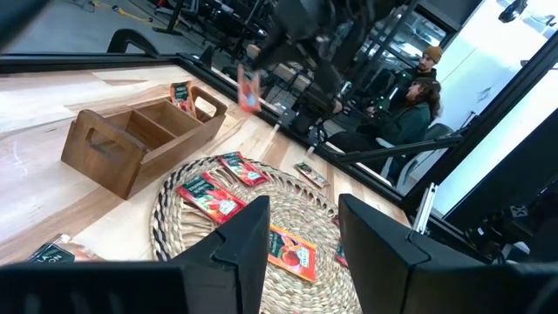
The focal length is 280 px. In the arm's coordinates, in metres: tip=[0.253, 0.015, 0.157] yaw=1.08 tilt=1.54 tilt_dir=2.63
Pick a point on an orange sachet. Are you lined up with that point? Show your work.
Orange sachet: at (181, 94)
Spot straight below the gripper: below the picture
Gap right in the picture ~ -0.138 m
Gap up in the picture ~ 0.368 m
Picture right, in the arm's axes = (cos(yaw), sin(yaw)) = (cos(1.08), sin(1.08)) = (0.471, 0.882)
Picture up, in the arm's axes = (-sin(yaw), cos(yaw)) = (-0.882, 0.471)
Move = gap right * picture right + gap up * picture up = -0.138 * (0.471, 0.882) + 0.368 * (-0.882, 0.471) = (-0.390, 0.052) m
New position = tip + move = (0.253, 0.015) + (-0.390, 0.052) = (-0.137, 0.067) m
Distance to move = sqrt((-0.390)**2 + 0.052**2) = 0.393 m
Lined up (within 0.02 m)? 0.393 >= 0.02, so no
